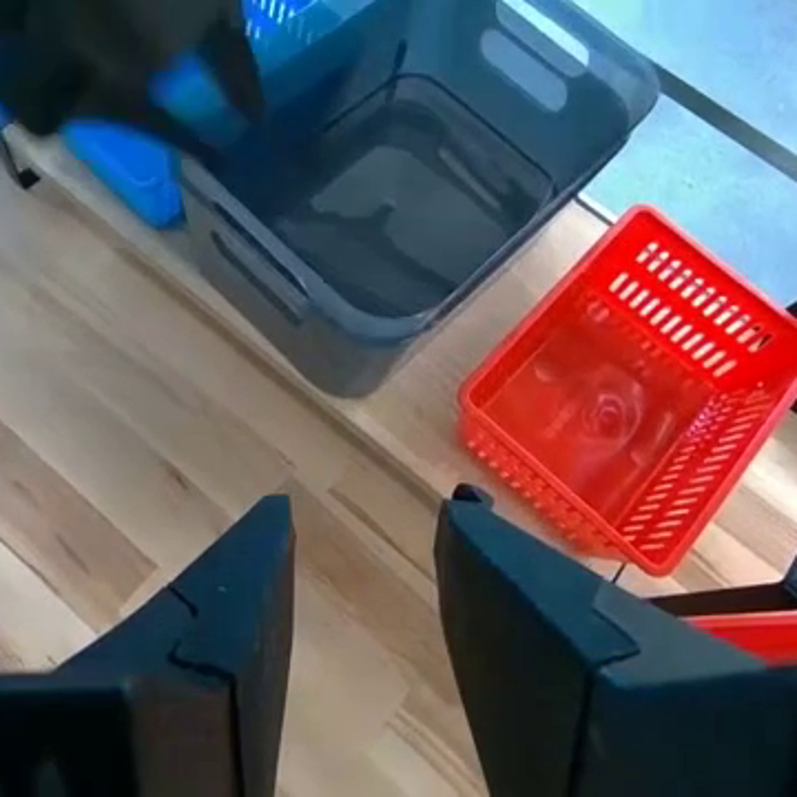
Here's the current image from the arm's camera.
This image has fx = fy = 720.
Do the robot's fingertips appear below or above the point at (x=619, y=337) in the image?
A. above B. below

B.

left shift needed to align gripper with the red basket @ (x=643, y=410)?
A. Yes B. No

B.

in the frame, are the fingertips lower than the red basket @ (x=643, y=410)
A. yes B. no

A.

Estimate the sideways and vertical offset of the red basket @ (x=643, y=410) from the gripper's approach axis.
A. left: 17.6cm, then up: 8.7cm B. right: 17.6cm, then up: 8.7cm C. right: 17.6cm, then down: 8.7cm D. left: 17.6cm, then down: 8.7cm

C.

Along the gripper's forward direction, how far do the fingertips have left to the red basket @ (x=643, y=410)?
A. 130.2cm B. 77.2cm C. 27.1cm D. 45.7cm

C.

